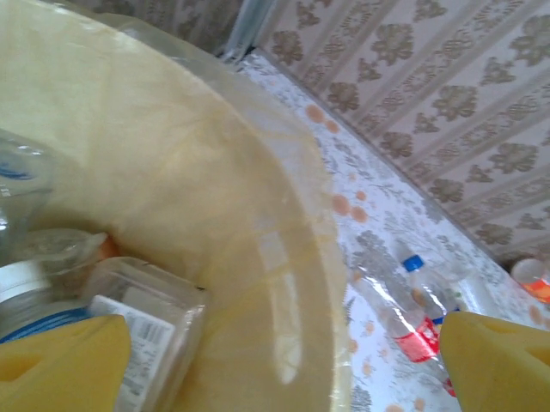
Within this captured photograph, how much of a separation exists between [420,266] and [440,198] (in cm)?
22.5

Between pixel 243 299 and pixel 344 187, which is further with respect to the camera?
pixel 344 187

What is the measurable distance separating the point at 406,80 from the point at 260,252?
49.8 cm

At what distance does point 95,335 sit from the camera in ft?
0.255

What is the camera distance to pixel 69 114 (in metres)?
0.185

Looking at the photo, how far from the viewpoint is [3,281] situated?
0.188 meters

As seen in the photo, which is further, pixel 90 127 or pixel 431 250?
pixel 431 250

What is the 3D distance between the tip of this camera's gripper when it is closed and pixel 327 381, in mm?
60

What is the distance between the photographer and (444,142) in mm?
605

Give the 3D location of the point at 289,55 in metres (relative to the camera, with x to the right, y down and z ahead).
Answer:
(0.021, -0.289, 0.637)

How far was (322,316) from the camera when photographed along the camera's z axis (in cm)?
15.0

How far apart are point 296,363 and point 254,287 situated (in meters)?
0.051

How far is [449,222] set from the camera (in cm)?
67.6

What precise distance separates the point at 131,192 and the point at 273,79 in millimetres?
438

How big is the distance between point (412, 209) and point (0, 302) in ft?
2.035

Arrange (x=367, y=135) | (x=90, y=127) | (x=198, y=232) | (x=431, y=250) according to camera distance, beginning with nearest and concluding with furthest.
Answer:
1. (x=90, y=127)
2. (x=198, y=232)
3. (x=431, y=250)
4. (x=367, y=135)

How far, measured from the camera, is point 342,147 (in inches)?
24.50

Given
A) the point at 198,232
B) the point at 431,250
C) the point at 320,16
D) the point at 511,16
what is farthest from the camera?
the point at 431,250

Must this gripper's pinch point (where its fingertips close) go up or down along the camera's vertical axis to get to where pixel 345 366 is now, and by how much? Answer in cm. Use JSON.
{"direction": "down", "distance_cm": 3.2}

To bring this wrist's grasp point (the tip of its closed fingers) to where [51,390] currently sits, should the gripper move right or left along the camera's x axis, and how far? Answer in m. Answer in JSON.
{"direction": "left", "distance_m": 0.045}

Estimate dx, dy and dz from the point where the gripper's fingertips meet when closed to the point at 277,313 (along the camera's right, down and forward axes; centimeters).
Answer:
(-0.2, 2.2, 8.1)

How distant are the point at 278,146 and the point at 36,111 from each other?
0.441 feet

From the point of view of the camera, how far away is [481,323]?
8.2 centimetres

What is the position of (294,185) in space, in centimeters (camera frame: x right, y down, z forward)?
(0.8, -1.0, 16.3)

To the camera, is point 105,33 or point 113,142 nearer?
point 105,33

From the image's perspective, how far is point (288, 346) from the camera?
164 mm

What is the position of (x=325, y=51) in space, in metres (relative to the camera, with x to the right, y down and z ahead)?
(0.085, -0.278, 0.595)
